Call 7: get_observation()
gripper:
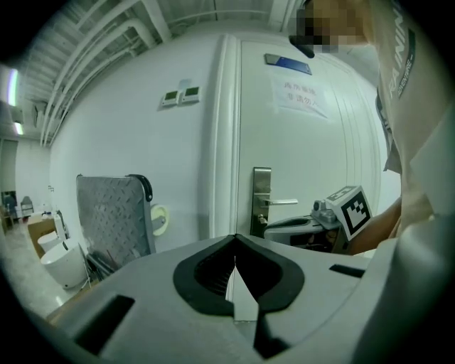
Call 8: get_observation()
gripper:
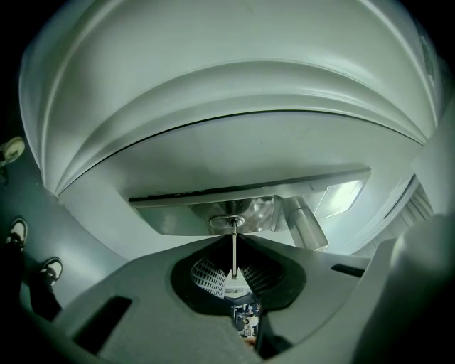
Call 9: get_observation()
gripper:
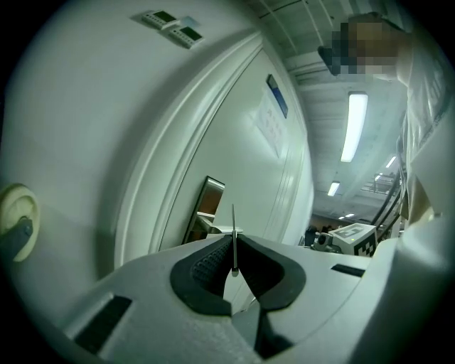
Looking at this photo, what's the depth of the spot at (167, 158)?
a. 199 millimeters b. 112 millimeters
a
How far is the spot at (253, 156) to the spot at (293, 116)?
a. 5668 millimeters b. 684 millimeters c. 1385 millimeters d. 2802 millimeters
b
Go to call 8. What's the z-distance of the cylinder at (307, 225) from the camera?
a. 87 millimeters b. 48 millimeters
a
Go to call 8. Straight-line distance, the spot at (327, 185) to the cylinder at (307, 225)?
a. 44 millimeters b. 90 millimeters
a
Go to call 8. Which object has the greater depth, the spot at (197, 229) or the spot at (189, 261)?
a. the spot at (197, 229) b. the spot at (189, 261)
a
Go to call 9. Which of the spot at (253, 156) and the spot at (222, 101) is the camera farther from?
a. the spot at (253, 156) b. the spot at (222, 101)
a
